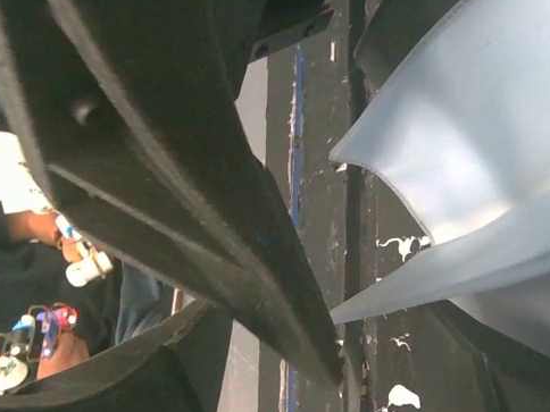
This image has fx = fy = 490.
(1) I'd like to know how much farther the point at column 418, row 132 is than the point at column 217, row 118 from where the camera is. A rough figure will do. Spell it out.
Solution: Eight centimetres.
(2) How far away from the viewer does the point at column 473, row 115 sit? A rough figure will do. Spell it out.
Solution: Fifteen centimetres.
(3) From the camera, how far is the point at column 415, row 81? A rough figure will do. Spell it out.
Solution: Sixteen centimetres.
(4) The point at column 169, row 299 farther than the point at column 380, row 225 by? A rough figure will do. Spell it out.
Solution: Forty-five centimetres.
(5) Looking at this photo, what's the depth of the point at column 125, row 22? A rough figure will do. Spell it out.
Solution: Seven centimetres.
(6) Please compute the straight-line distance between the point at column 217, row 118 and the point at column 169, row 299. A rough figure will do. Spell it out.
Solution: Sixty-three centimetres.
